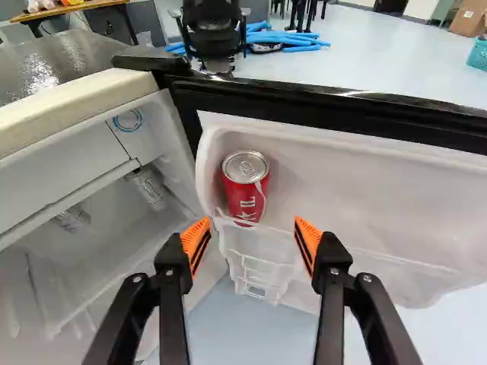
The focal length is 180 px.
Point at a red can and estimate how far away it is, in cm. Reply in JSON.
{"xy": [246, 189], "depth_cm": 20.1}
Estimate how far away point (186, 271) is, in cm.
12.7
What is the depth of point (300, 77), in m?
2.129
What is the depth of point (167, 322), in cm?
9.1
